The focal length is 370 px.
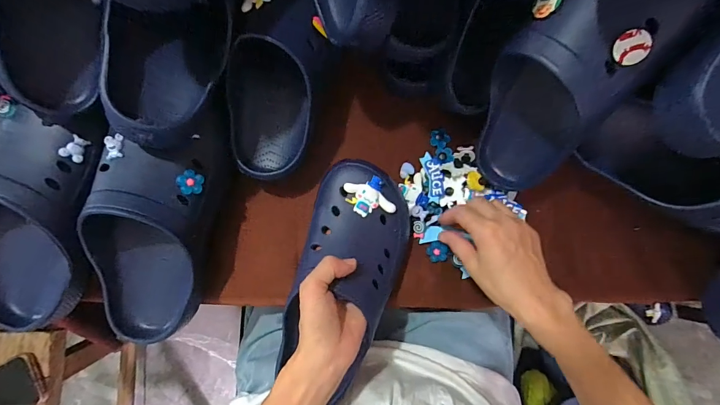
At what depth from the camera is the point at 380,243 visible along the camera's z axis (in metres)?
0.39

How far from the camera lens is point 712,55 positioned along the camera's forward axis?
272mm

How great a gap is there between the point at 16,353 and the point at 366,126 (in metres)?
0.63

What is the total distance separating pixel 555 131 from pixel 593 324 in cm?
80.1

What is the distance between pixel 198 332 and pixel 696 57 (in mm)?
1181

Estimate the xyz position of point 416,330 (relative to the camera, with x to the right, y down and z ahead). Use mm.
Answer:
(79, 181, 515)

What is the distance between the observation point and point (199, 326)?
1071 millimetres

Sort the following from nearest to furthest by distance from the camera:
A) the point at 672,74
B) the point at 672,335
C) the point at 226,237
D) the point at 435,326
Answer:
the point at 672,74
the point at 226,237
the point at 435,326
the point at 672,335

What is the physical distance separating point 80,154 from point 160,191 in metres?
0.10

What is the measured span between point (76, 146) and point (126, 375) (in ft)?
2.51

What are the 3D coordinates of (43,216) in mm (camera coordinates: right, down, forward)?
(-303, 13, 350)

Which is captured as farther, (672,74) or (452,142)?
(452,142)

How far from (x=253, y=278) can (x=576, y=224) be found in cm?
40.8

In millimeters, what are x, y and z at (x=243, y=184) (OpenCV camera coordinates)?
(-137, -21, 430)

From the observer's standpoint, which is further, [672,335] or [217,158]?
[672,335]

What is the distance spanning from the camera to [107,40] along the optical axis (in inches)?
11.87

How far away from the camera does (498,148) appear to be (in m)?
0.42

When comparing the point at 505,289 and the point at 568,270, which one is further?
the point at 568,270

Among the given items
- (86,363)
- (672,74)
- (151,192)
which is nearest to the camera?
(672,74)

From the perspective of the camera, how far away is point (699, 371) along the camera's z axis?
1.06 m

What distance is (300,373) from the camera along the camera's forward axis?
0.31 m

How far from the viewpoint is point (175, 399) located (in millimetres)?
1060

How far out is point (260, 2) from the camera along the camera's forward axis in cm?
35.6
